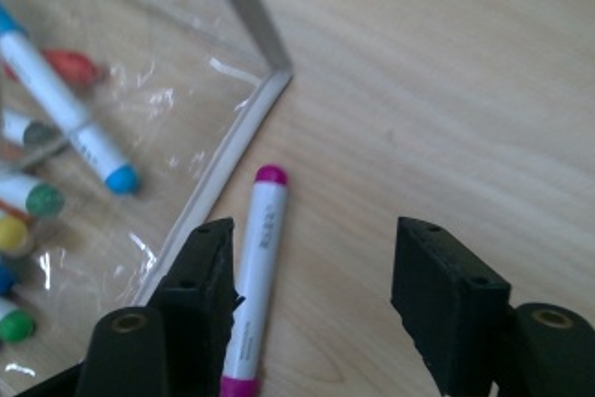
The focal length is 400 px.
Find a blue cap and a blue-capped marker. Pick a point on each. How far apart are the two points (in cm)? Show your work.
Blue cap: at (122, 181), depth ~ 17.8 cm
Blue-capped marker: at (92, 142), depth ~ 17.7 cm
Difference in the image plane ~ 2.2 cm
Depth difference = 17.8 - 17.7 = 0.1 cm
Straight-line distance = sqrt(difference in the image plane**2 + depth difference**2) = sqrt(2.2**2 + 0.1**2) = 2.2 cm
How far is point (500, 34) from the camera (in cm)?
17.9
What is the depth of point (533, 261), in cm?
16.4
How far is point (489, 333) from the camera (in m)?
0.07
